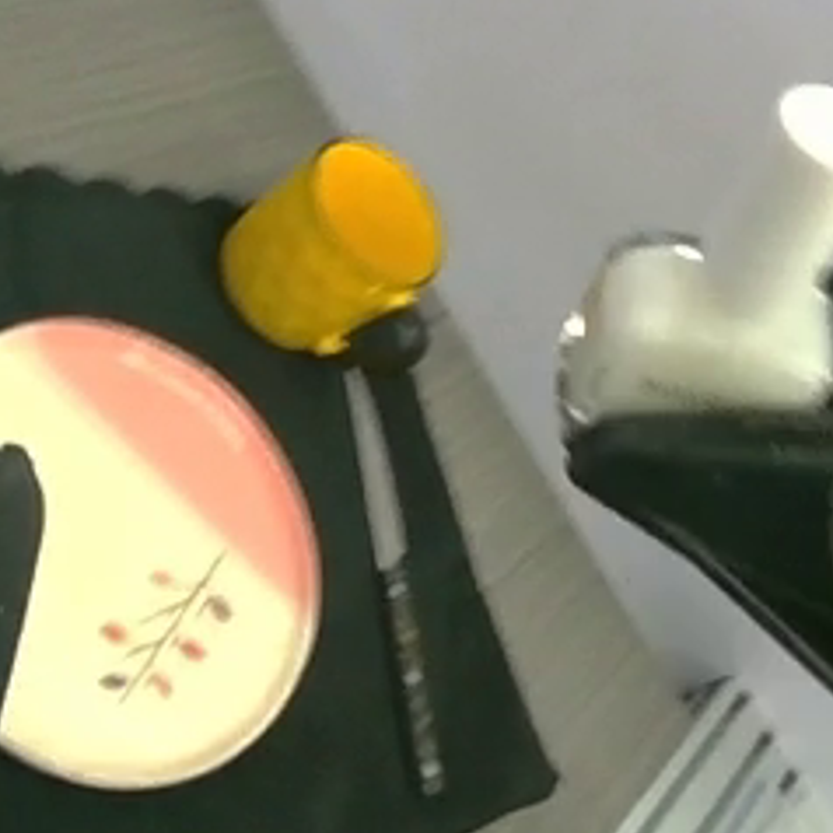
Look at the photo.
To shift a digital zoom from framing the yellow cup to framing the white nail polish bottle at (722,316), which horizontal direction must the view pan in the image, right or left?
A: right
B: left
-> A
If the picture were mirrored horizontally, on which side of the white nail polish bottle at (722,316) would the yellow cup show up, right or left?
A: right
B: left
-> A
